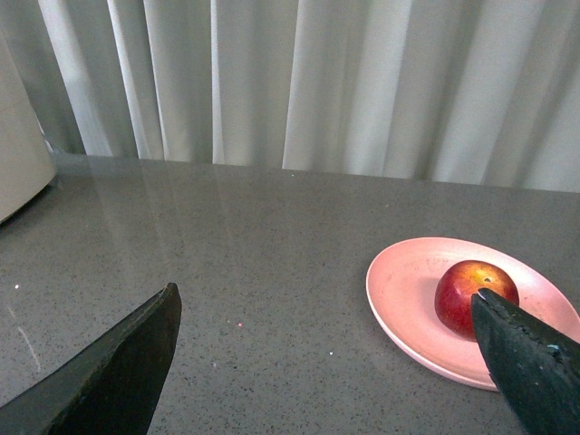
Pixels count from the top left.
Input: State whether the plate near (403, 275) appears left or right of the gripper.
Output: right
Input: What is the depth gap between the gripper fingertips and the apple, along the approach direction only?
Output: 215 millimeters
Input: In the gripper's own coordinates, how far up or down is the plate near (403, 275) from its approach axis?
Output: 226 millimeters down
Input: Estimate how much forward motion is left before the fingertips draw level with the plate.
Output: 295 millimeters
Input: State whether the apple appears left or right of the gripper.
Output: right
